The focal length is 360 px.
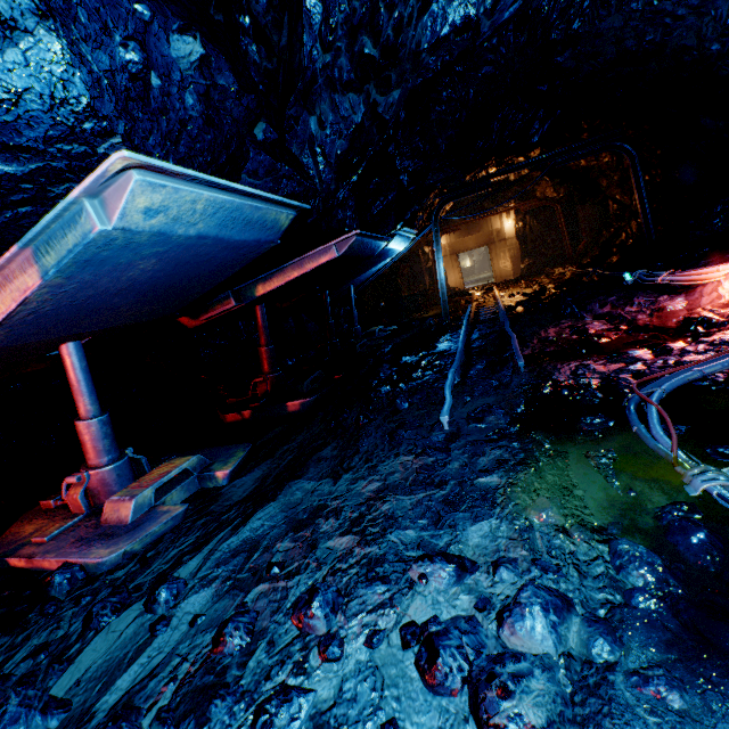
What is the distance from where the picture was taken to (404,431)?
3676 mm

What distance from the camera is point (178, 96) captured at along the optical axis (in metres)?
1.92

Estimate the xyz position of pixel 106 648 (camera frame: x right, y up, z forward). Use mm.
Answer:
(-1350, -1487, 1907)

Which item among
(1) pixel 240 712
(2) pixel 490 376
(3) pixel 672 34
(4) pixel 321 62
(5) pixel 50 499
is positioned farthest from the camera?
(3) pixel 672 34

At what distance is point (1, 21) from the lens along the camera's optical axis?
1.20 meters

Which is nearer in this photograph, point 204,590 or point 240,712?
point 240,712

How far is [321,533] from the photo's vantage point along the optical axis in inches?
94.1

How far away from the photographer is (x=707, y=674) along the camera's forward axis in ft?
3.92

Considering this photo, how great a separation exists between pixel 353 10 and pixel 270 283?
287cm

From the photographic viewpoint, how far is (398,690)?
1395 mm

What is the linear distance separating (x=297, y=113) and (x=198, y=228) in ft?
5.76

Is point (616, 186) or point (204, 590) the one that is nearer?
point (204, 590)

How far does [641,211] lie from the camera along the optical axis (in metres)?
8.98

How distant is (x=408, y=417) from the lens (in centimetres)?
406

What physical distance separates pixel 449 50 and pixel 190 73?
93.8 inches

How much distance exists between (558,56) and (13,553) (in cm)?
934

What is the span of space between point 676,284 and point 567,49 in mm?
4208

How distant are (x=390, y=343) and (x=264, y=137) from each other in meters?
6.99

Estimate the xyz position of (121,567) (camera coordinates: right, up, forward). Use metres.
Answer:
(-1.67, -1.40, 2.51)

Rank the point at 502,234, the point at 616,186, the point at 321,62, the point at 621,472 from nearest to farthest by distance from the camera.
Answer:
the point at 621,472, the point at 321,62, the point at 616,186, the point at 502,234

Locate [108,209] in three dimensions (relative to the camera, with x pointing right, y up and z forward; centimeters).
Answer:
(-123, 75, 175)

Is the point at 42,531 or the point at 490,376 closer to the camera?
the point at 42,531

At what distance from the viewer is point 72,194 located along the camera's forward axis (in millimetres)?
1659
